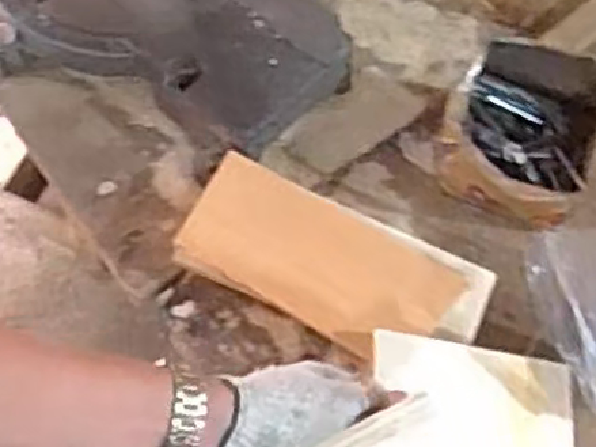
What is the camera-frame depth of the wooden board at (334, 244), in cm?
69.4
